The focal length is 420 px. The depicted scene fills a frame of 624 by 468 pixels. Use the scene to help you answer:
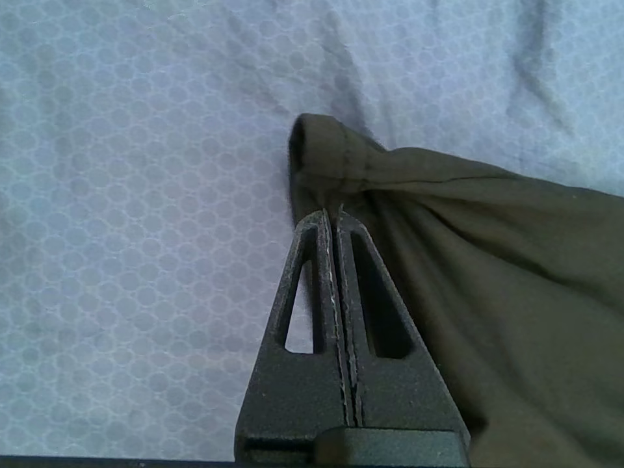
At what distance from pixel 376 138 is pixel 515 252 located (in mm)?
81

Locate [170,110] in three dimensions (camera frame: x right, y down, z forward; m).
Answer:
(-0.055, -0.048, 0.161)

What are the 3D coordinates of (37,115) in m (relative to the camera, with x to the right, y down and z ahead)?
(-0.101, -0.044, 0.151)

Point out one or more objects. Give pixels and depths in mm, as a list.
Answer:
- garment (525,272): 193 mm

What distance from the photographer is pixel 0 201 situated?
14.7 centimetres

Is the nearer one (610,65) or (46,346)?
(46,346)

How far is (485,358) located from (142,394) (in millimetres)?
141

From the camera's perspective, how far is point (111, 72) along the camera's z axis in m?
0.16

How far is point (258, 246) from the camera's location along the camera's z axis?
0.547 ft

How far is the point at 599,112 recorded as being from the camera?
21.5cm

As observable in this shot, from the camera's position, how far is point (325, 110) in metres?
0.18

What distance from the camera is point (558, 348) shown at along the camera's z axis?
194 millimetres

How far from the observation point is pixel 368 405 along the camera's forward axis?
7.4cm

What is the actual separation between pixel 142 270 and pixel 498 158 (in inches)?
6.48

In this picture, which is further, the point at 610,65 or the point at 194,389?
the point at 610,65

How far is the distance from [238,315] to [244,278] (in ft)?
0.05

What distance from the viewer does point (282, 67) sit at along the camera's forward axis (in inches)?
6.75

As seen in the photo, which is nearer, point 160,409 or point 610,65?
point 160,409
